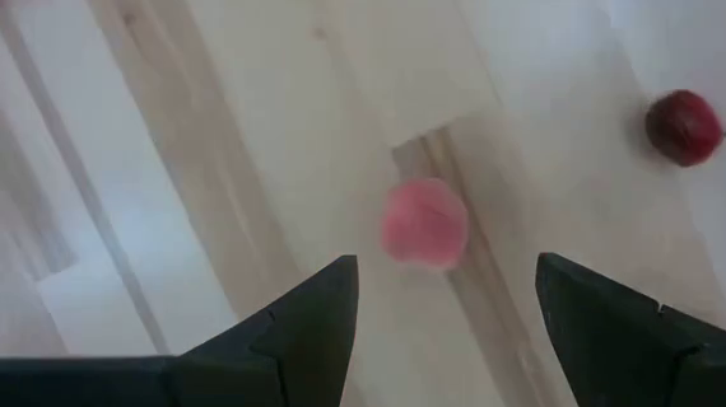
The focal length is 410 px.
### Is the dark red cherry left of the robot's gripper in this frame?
No

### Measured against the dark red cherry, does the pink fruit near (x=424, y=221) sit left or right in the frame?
Left

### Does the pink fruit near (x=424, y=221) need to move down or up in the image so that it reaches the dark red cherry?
Up

